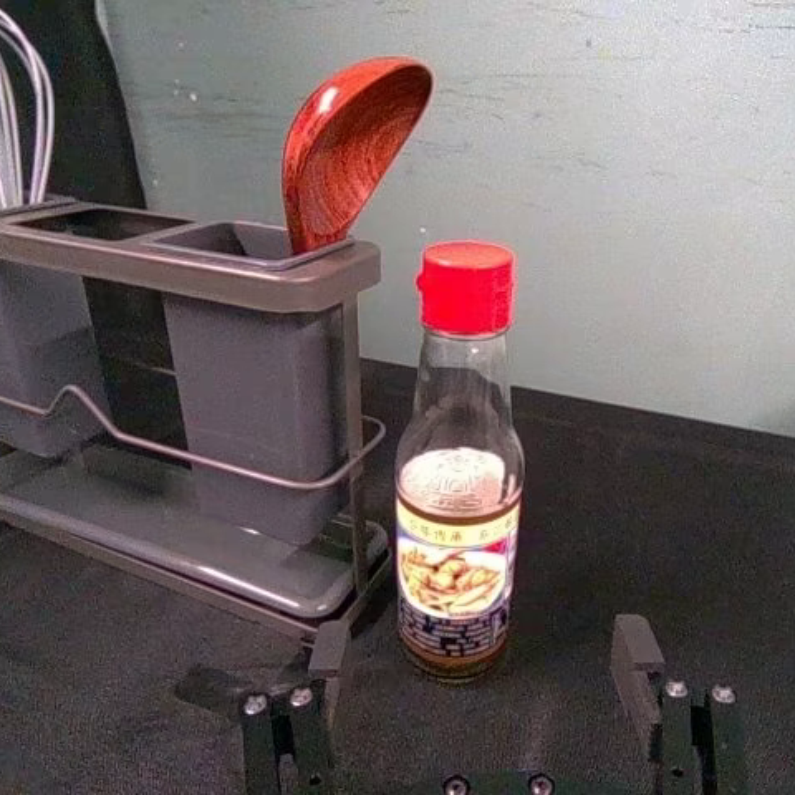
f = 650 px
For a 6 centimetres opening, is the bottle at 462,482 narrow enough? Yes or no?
Yes
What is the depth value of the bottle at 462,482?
Roughly 8.8 inches
